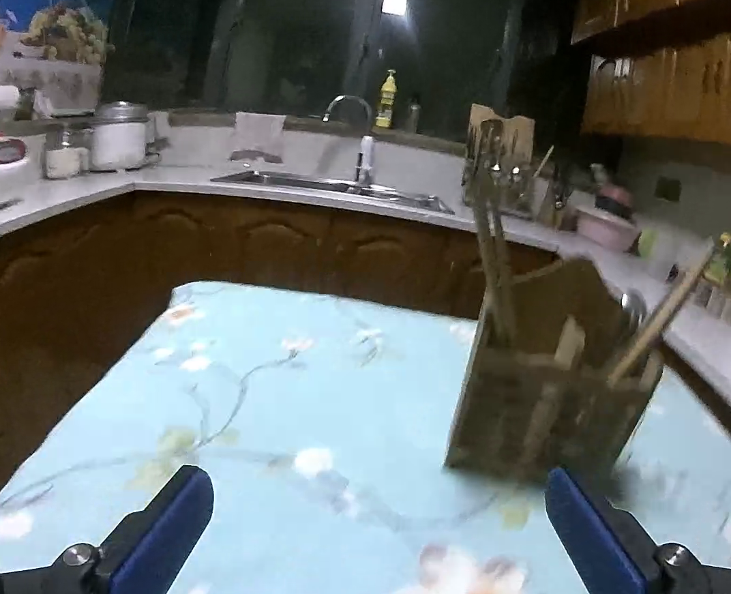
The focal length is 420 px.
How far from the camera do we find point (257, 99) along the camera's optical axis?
1817 mm

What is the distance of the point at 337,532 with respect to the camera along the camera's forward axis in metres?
0.245

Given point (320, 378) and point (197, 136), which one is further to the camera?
point (197, 136)

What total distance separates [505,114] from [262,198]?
3.989 ft

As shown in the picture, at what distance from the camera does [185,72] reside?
1781mm

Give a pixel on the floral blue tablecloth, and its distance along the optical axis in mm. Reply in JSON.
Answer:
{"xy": [286, 447], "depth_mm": 318}

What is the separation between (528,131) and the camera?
5.129ft

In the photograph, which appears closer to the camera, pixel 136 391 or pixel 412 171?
pixel 136 391

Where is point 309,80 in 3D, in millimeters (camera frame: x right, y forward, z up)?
(-261, 1784, 1022)

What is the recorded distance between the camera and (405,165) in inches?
68.33

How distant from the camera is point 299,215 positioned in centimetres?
128.8

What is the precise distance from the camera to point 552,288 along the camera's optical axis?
32.1 cm

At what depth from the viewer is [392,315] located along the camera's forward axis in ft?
1.950

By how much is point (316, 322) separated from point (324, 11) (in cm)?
182.7

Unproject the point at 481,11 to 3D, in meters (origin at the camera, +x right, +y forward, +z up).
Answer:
(0.536, 1.632, 1.393)

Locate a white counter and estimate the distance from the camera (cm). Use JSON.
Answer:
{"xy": [54, 201], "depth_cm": 91.9}

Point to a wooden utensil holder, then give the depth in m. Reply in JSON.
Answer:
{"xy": [552, 406], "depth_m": 0.284}

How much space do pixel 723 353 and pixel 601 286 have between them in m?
0.569

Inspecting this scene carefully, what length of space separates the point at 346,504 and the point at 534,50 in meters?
2.104

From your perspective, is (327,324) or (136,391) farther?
(327,324)
